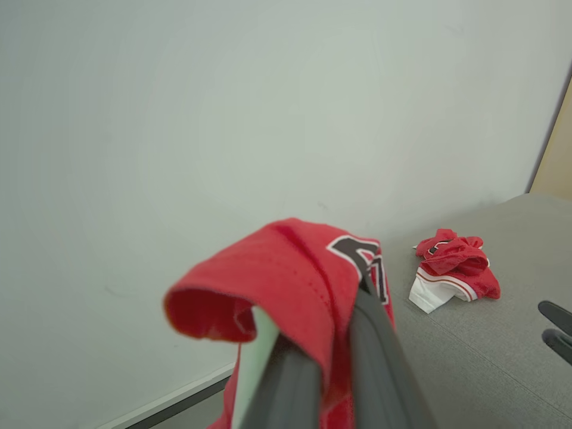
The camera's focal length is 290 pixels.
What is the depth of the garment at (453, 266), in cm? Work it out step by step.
Real size ≈ 13.1 cm
Endpoints: (416, 274), (488, 259)
Size in pixels = √((488 - 416)² + (274 - 259)²) = 74 px
Distance from the camera = focal length × real size / size in pixels = 290 × 13.1 / 74 = 51.3 cm
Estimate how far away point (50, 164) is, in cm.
36.0
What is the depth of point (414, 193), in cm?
90.7
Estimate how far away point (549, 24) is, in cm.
103.4
